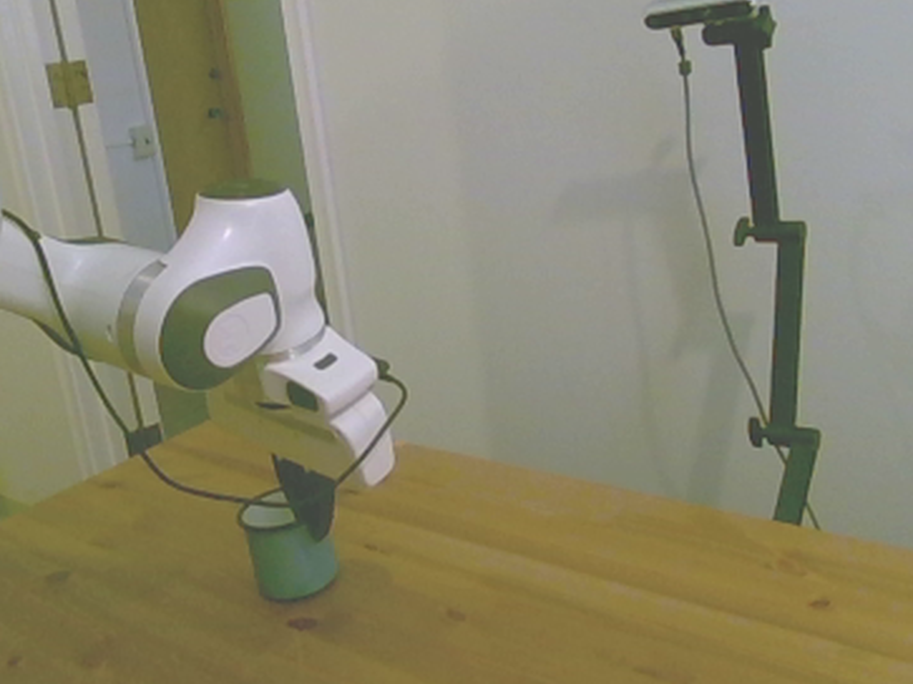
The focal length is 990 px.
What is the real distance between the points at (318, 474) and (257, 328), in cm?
19.7
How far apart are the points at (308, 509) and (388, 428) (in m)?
0.143
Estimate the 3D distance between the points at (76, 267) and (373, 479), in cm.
28.7
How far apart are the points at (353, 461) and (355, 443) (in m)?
0.025
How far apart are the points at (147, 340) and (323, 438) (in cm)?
19.0
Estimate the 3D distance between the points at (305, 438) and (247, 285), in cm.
17.8
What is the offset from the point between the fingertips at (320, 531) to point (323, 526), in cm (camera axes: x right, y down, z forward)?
0.3, -0.8, -1.5
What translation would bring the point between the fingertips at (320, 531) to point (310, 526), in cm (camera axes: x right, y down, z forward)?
-0.8, -0.8, -1.4
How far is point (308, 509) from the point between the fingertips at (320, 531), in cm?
3.8
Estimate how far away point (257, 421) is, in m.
0.876
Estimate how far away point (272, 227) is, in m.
0.747
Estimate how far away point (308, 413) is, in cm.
80.0
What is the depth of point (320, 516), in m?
0.900
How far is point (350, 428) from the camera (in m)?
0.783
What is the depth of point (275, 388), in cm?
79.6
